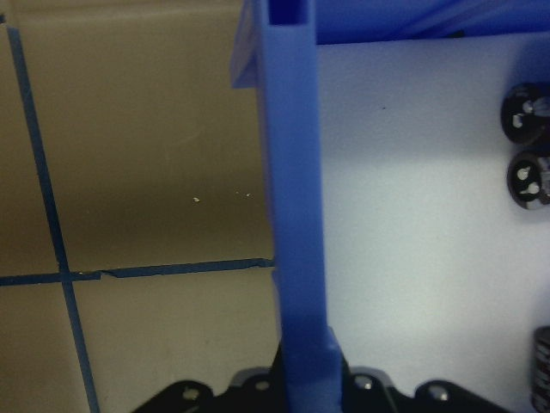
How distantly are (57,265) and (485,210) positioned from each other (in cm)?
37.8

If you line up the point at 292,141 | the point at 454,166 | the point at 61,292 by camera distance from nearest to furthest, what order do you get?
the point at 292,141 < the point at 454,166 < the point at 61,292

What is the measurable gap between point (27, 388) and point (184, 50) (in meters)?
0.386

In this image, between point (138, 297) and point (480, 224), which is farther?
point (138, 297)

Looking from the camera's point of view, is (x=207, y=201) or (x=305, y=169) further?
(x=207, y=201)

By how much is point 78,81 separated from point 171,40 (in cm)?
9.0

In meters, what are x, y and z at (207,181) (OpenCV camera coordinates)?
(-0.067, -0.023, 0.376)

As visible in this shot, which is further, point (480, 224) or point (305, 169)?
point (480, 224)

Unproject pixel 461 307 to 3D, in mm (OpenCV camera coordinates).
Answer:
(109, 60, 236)

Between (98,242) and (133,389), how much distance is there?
0.167 meters

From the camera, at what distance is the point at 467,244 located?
0.755 ft

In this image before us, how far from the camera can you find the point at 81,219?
0.381m

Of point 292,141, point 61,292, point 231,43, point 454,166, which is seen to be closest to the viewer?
point 292,141

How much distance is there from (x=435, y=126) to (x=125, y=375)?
0.391 metres

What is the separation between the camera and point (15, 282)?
39.4 centimetres

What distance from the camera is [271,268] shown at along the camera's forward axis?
0.397m

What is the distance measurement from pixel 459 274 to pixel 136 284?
0.986ft

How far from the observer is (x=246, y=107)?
360mm

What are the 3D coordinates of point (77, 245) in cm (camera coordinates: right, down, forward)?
(-19.5, 3.9, 38.6)

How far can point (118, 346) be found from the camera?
413mm

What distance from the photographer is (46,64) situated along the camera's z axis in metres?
0.347

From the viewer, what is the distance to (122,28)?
13.48 inches

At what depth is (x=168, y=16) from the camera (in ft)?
1.120
